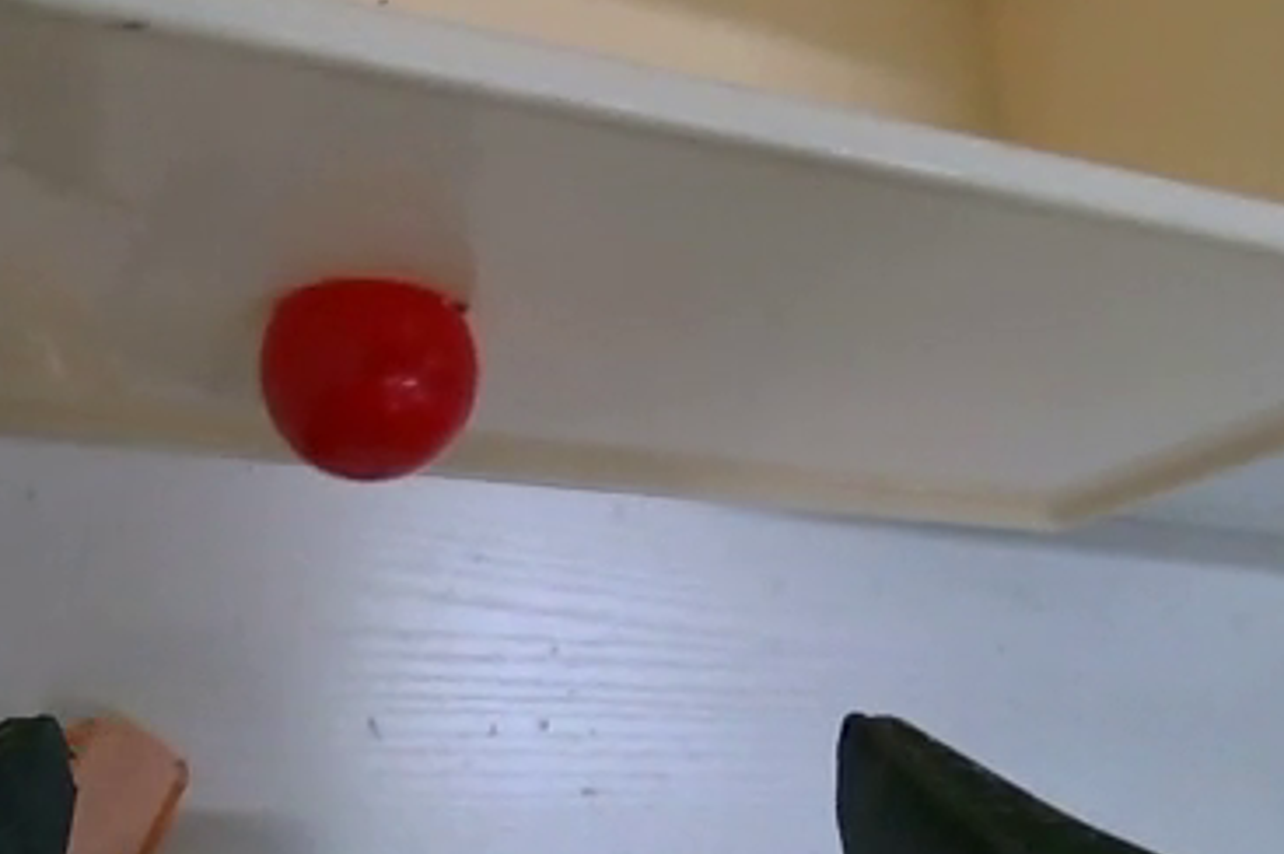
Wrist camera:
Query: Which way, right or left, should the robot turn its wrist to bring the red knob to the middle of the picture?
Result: left
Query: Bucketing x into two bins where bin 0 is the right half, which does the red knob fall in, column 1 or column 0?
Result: column 1
